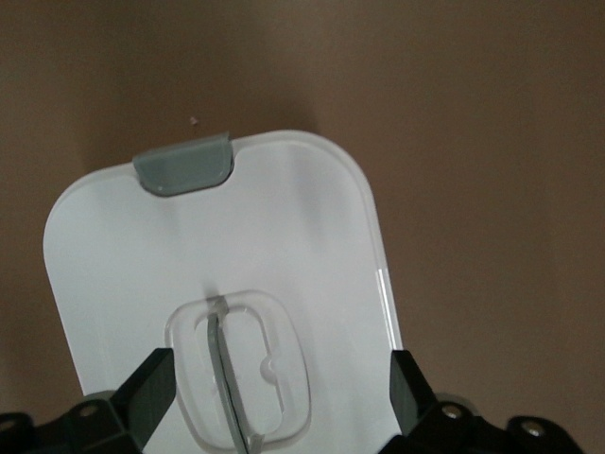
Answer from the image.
the handle at 225,375 lateral offset from jaws (cm; use signs: + is right): -4.7
the lid at 284,227 fingertip range (cm): 10.4
approach-axis distance from fingertips to the handle at 225,375 (cm): 9.3
Image-frame vertical shift to point the gripper at the handle at 225,375: down
